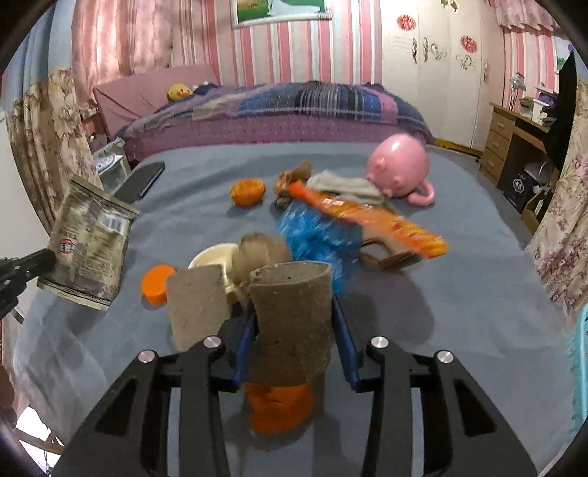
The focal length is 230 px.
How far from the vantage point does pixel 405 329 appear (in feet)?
0.482

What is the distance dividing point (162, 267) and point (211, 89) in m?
2.858

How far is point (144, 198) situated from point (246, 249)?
0.290 metres

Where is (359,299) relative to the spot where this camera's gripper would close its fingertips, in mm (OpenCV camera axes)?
(51, 10, 41)

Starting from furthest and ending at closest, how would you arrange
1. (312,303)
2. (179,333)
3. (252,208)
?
1. (252,208)
2. (179,333)
3. (312,303)

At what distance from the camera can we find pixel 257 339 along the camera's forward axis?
9.8cm

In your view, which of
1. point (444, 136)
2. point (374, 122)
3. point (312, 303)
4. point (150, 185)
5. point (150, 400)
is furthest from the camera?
point (444, 136)

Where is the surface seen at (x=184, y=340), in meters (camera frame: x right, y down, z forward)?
(-0.074, 0.067, 0.129)

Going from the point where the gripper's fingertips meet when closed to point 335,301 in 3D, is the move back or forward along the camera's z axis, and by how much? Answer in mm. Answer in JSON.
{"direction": "back", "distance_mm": 19}

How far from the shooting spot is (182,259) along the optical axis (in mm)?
213

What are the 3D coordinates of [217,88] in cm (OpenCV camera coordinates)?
(-98.0, -192.2, 226.6)

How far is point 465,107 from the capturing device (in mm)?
1652

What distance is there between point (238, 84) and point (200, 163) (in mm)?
3113

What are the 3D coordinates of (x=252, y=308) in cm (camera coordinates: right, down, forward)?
(-2.0, 3.2, 10.3)

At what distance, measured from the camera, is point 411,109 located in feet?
3.080

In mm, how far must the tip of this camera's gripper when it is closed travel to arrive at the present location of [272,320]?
35

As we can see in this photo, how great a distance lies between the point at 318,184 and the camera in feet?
0.797

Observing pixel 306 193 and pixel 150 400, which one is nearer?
pixel 150 400

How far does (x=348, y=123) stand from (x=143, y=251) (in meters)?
1.080

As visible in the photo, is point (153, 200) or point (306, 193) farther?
point (153, 200)

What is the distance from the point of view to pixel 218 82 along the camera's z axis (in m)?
2.595

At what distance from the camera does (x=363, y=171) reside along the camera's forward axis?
32.5 centimetres

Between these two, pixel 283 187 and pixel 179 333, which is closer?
pixel 179 333

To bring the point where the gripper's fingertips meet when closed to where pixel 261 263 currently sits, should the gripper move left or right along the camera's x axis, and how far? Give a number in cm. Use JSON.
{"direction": "left", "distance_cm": 2.2}

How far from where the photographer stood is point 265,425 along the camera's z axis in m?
0.093

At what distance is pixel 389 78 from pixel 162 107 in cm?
230.7

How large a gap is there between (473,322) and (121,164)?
1265 millimetres
